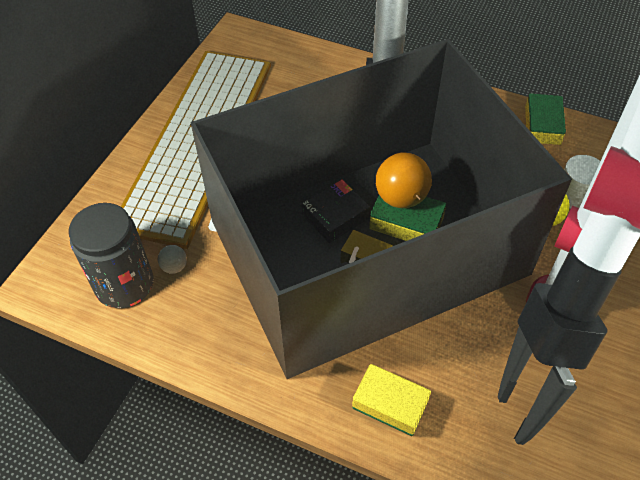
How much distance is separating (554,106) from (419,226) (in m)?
0.367

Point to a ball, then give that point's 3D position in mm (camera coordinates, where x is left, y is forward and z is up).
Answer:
(172, 259), at (216, 1054, -29)

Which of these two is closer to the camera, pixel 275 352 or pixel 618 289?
pixel 275 352

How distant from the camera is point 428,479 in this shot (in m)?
0.902

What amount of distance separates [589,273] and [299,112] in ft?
1.740

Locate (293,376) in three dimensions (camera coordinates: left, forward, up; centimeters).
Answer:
(3.6, 98.4, -18.7)

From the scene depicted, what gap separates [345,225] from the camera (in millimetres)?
1104

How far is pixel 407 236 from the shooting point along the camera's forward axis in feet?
3.610

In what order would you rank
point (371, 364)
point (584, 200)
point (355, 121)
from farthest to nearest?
point (355, 121) → point (371, 364) → point (584, 200)

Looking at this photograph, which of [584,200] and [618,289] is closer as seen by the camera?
[584,200]

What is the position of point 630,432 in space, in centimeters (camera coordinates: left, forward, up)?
(-40.4, 93.5, -25.0)

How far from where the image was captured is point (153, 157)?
47.27 inches

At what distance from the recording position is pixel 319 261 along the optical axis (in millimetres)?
1092

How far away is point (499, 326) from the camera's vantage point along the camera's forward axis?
1.028 metres

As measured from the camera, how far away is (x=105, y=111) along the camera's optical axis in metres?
1.330

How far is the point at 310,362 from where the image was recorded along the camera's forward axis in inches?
38.33

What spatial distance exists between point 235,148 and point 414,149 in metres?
0.342

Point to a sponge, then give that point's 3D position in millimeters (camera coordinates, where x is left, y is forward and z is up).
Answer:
(546,118), at (-386, 1224, 207)

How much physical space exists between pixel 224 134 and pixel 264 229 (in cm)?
18.7
